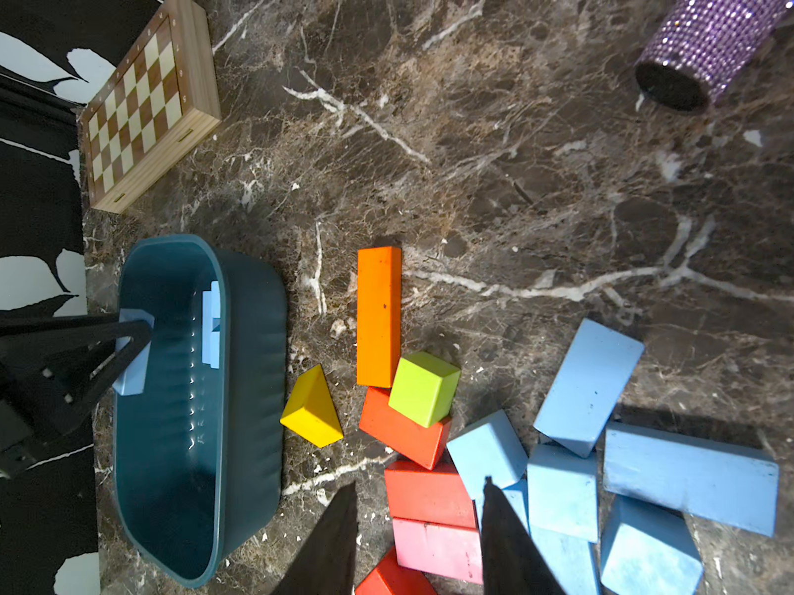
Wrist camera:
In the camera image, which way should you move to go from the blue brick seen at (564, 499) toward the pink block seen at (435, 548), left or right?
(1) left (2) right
(1)

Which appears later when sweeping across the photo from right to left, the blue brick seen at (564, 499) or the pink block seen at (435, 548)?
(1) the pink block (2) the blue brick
(1)

